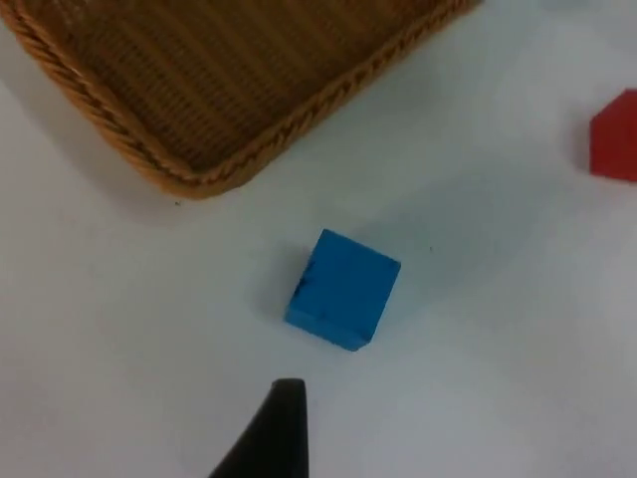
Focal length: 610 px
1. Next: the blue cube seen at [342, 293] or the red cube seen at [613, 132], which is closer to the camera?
the blue cube
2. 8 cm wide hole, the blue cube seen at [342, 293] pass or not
yes
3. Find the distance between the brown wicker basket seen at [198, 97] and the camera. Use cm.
40.9 cm
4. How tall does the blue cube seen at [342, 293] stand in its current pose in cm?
4.9 cm
